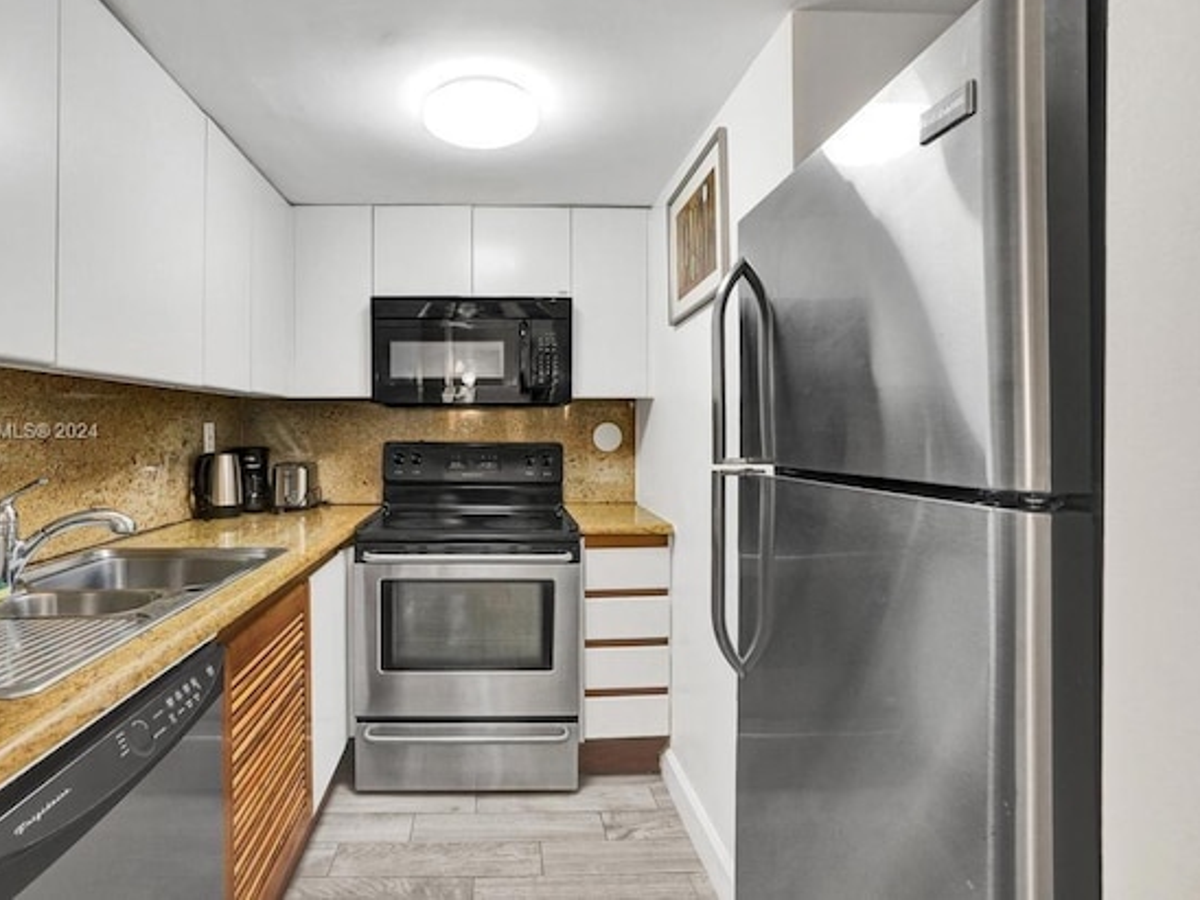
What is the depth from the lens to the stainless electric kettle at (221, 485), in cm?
271.3
